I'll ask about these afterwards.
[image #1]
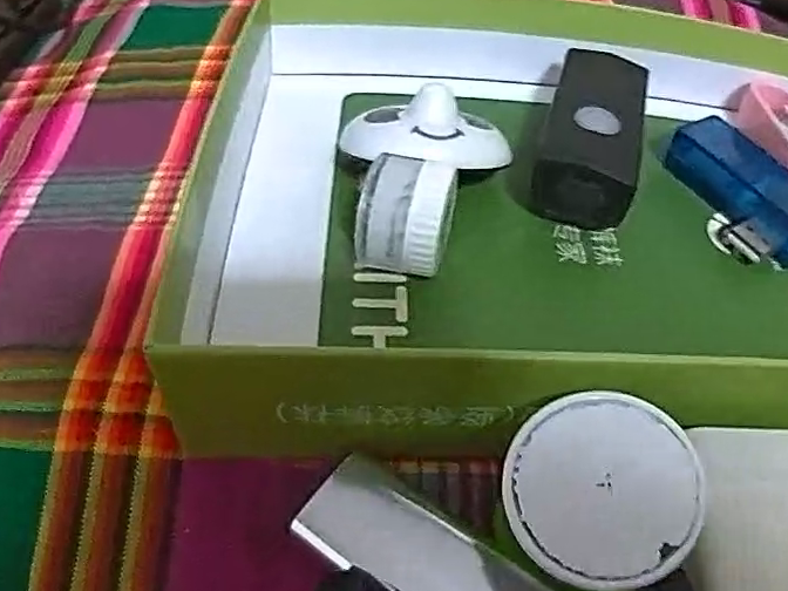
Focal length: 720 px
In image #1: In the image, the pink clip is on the right.
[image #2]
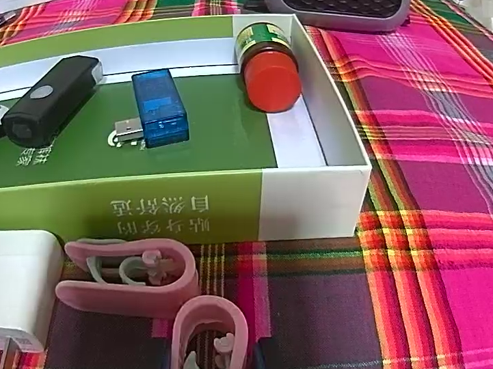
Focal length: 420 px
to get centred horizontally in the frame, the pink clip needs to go right.
